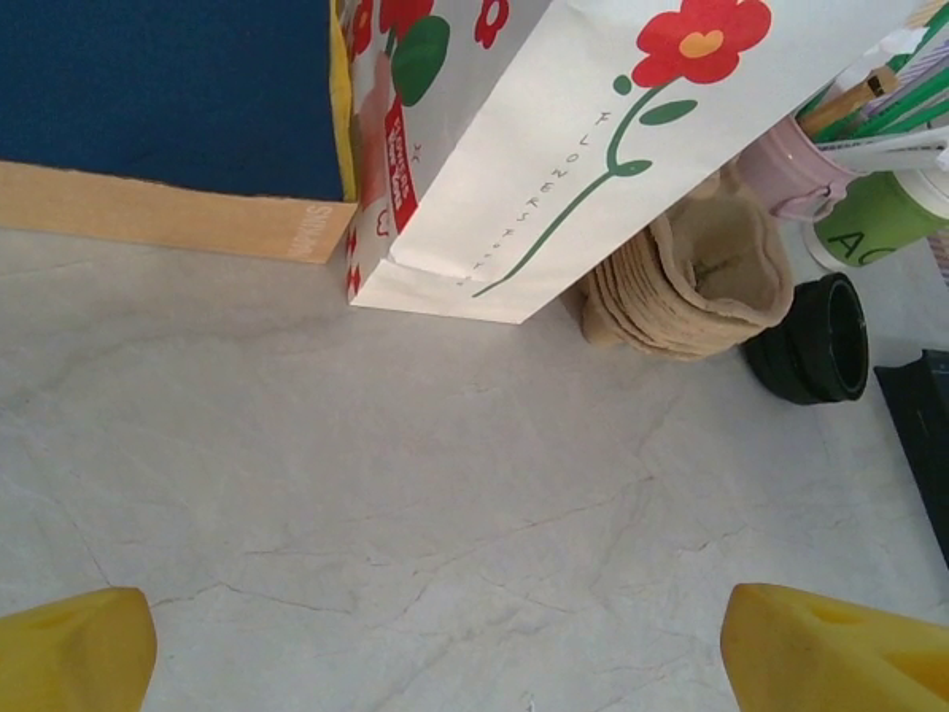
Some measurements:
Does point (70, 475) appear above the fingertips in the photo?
Yes

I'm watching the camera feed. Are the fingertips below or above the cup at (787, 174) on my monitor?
Below

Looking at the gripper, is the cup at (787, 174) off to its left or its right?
Right

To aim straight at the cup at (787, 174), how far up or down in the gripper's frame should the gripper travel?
Up 17 mm

